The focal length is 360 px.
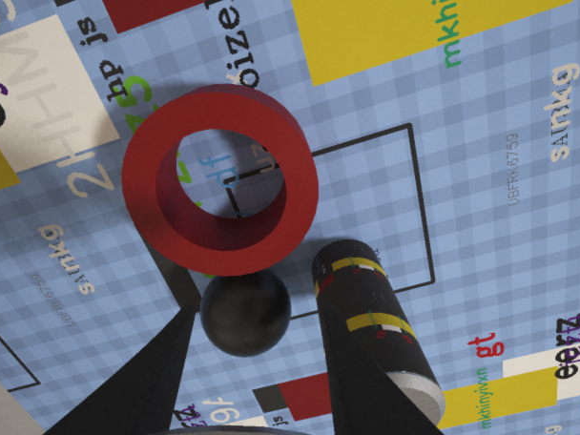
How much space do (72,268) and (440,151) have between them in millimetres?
292

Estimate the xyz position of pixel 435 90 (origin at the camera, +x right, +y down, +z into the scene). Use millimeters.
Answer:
(94, -82, 235)

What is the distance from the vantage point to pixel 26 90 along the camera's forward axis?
0.738 ft

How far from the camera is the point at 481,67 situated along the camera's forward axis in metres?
0.230

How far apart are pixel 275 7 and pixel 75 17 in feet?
0.383

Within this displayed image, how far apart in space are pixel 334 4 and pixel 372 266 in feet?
0.539

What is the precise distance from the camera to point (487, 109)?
9.49 inches

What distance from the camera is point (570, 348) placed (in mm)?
338

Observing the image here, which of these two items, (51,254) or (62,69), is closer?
(62,69)

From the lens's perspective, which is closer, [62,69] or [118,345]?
[62,69]

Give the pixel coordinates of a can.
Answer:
[376,319]

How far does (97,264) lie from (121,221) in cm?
4.6

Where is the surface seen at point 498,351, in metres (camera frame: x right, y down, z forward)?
(0.195, 0.125, 0.337)

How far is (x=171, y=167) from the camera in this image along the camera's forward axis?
236 millimetres

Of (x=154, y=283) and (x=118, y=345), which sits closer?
(x=154, y=283)

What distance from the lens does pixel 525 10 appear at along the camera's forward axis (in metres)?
0.217

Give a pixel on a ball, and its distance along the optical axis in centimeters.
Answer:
(245, 312), 23.1 centimeters

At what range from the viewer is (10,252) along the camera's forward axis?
0.274 m

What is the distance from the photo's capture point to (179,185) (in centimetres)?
25.3
